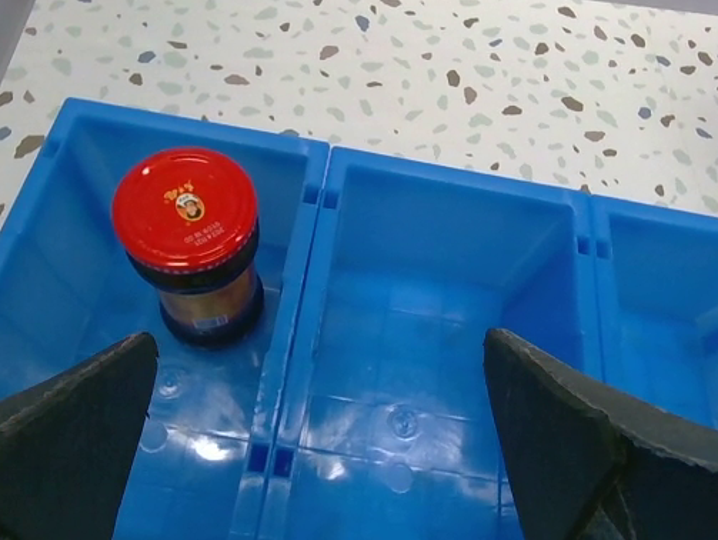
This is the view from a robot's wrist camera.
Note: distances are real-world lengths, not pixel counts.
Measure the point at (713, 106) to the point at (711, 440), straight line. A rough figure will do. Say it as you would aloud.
Fifty-seven centimetres.
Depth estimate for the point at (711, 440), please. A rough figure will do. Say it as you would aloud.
Eight centimetres.
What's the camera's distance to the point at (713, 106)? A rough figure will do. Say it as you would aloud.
Fifty-three centimetres.
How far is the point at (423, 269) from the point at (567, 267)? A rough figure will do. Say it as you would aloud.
Eleven centimetres.
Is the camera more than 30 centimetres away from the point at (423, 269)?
Yes.
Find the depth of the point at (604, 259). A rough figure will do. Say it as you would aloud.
Thirty-one centimetres.
